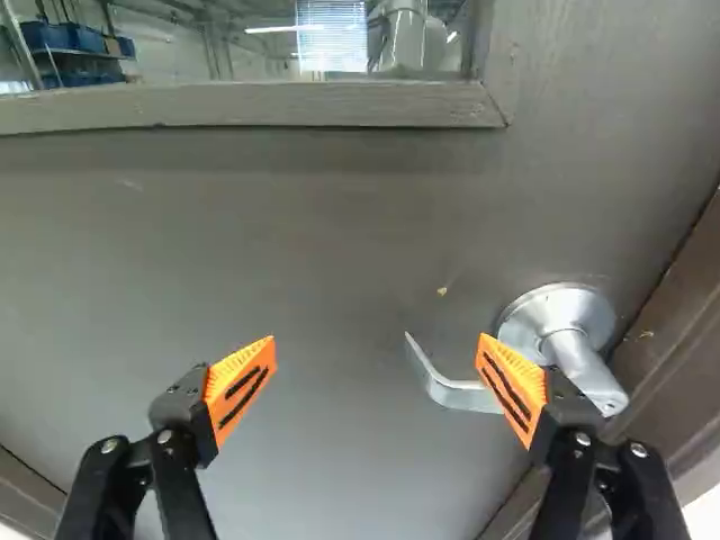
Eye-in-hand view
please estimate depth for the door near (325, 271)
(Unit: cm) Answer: 23.5
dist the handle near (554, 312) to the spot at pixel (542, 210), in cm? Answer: 8.6
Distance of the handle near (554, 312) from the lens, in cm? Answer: 22.0
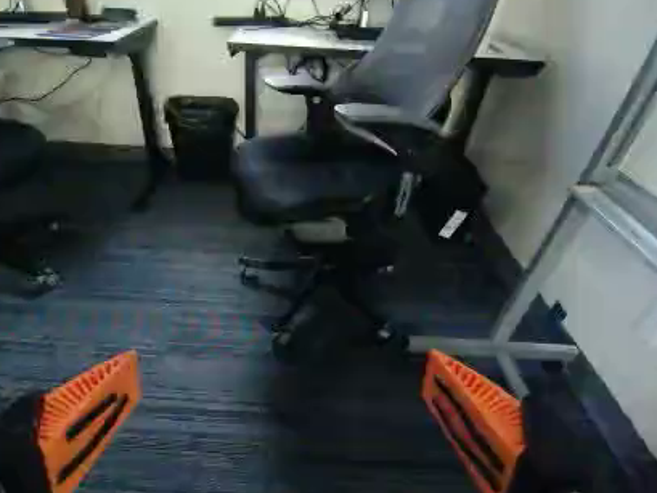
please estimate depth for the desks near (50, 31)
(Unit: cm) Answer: 145.0
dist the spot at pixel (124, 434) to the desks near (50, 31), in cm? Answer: 158.2
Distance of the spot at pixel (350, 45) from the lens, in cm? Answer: 161.3
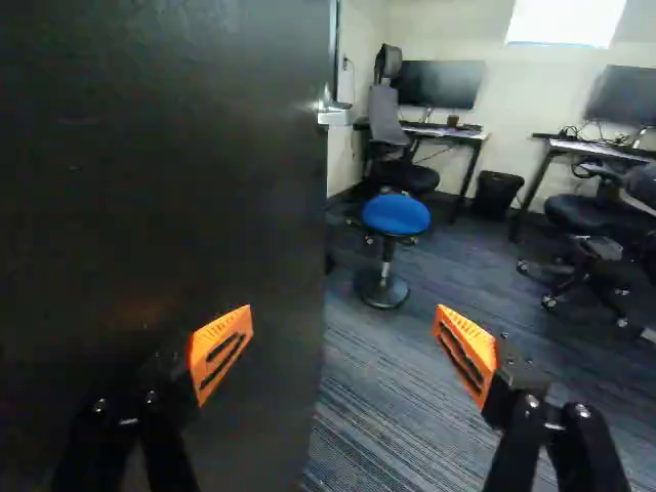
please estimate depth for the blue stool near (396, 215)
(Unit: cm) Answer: 116.3
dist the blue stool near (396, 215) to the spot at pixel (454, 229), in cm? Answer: 136.3
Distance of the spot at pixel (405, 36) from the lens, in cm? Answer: 233.2
